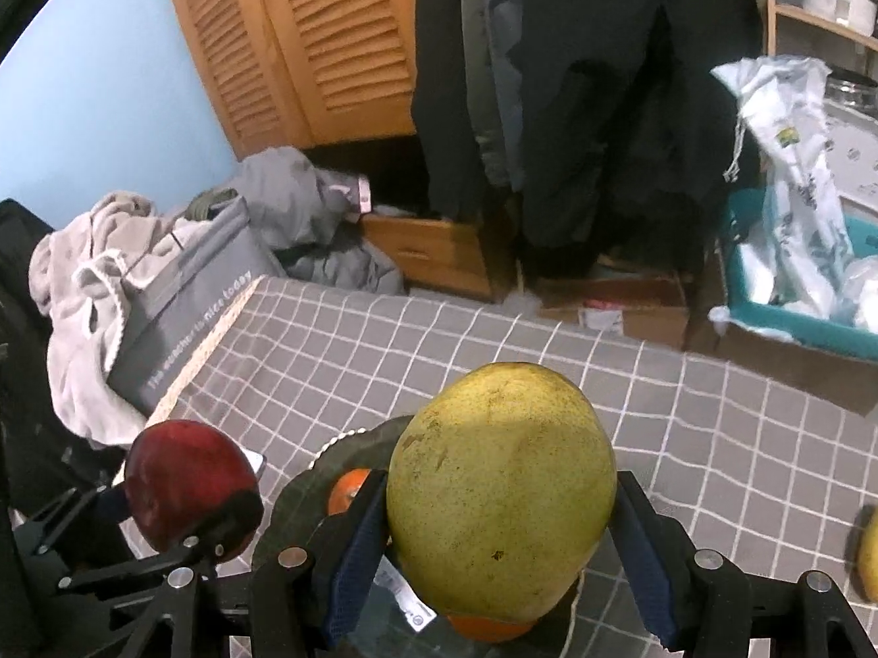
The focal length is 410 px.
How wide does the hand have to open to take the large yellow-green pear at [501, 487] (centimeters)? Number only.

5.9

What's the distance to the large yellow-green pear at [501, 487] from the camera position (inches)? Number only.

3.6

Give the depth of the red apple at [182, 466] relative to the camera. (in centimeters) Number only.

13.2

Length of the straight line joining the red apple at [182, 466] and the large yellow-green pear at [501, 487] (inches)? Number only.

5.6

